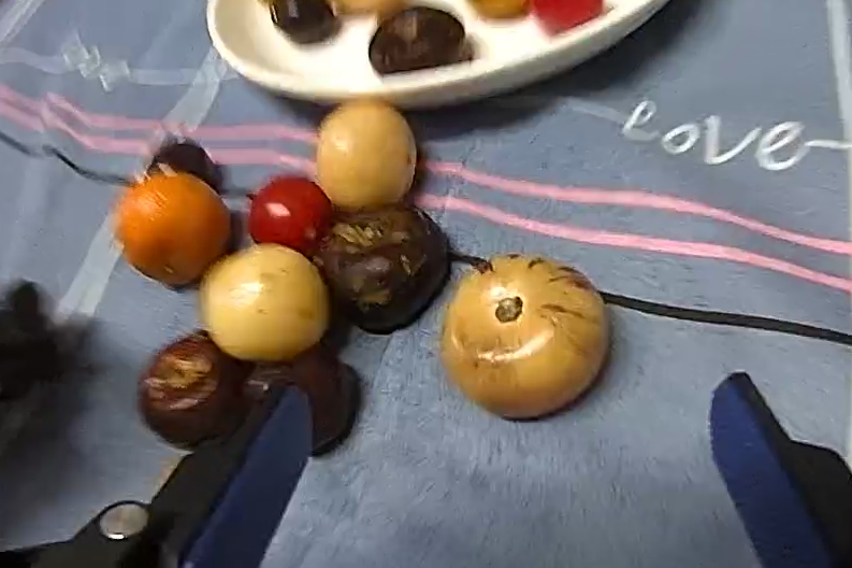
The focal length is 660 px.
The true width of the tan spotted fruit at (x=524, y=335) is 5 centimetres.
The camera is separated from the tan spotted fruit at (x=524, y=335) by 17 centimetres.
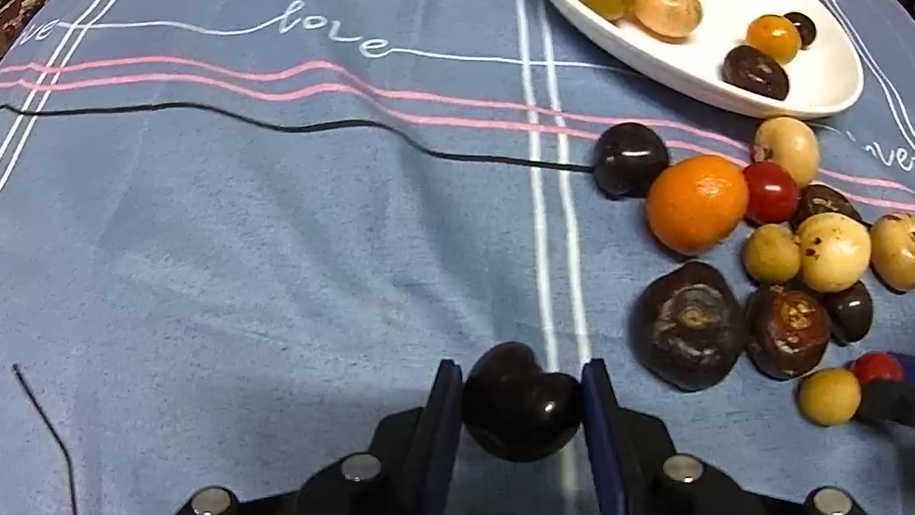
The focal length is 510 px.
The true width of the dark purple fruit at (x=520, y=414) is 3 centimetres.
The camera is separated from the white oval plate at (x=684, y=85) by 24 centimetres.
